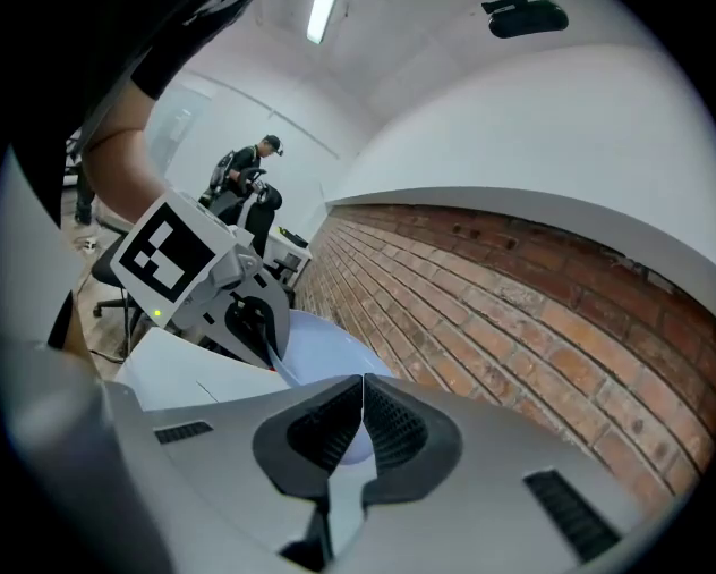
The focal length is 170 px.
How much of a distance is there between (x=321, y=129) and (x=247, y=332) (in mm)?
3317

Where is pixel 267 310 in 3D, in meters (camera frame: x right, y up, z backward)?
(-0.100, -0.026, -0.177)

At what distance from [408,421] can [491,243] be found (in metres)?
0.547

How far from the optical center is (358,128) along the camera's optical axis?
232.2cm

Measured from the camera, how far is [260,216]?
3.919 ft

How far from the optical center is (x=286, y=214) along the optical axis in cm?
256.1

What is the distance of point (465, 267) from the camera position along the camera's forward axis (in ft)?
1.518

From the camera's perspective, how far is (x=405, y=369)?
470 millimetres

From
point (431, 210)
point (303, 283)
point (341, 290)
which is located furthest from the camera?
point (303, 283)

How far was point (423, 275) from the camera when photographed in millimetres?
584

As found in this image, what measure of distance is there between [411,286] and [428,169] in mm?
479

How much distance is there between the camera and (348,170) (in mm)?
2361

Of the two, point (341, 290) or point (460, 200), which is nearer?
point (460, 200)

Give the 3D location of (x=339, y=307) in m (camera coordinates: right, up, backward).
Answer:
(-0.104, -0.117, -0.944)

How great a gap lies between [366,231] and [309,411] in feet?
3.776

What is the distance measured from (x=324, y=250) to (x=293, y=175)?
1674 millimetres

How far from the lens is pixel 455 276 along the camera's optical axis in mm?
475

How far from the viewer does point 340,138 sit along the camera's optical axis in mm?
2337

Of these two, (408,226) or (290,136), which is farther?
(290,136)

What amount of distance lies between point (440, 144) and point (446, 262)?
0.578 metres

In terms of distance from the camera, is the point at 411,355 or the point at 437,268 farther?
the point at 437,268

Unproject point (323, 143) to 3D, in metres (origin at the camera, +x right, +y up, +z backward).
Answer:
(-0.574, 2.343, -2.294)

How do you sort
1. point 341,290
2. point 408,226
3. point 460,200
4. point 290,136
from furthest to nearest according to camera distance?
point 290,136 → point 341,290 → point 408,226 → point 460,200
